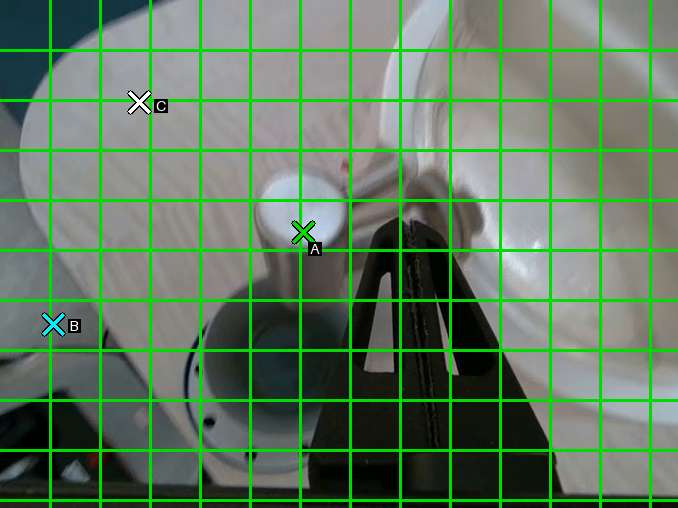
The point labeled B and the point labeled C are 85.3 centimeters apart.
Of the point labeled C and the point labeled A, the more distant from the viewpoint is the point labeled C.
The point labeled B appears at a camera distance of 106.0 centimeters.
